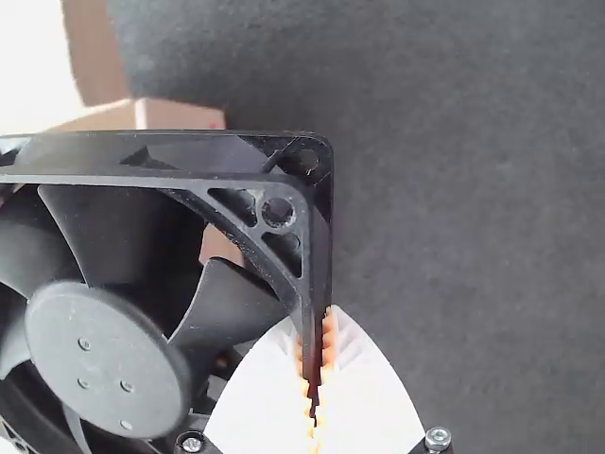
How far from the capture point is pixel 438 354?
11.98 inches

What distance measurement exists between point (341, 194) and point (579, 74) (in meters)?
0.169

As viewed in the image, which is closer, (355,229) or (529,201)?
(529,201)

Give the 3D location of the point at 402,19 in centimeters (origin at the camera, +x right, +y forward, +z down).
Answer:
(5.7, 29.0, -13.4)

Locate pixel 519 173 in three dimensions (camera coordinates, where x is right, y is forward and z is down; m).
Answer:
(0.121, 0.276, -0.037)

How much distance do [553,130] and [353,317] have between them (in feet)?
0.556

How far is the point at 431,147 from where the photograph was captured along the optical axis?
292mm

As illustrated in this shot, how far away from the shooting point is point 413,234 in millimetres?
302

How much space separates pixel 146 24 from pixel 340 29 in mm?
160

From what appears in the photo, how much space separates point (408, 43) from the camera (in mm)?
290

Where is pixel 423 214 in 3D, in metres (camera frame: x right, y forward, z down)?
(0.067, 0.299, -0.014)

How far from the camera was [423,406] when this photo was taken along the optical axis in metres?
0.312

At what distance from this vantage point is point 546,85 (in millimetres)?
264

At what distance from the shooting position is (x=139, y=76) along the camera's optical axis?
361 millimetres

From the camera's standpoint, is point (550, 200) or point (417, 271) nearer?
point (550, 200)

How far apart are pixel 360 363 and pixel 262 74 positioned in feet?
0.806

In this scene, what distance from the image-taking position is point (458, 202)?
0.290 meters

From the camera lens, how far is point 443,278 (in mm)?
299

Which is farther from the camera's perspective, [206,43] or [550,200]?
[206,43]

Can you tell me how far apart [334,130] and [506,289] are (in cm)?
14.2

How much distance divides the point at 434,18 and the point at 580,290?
0.610ft
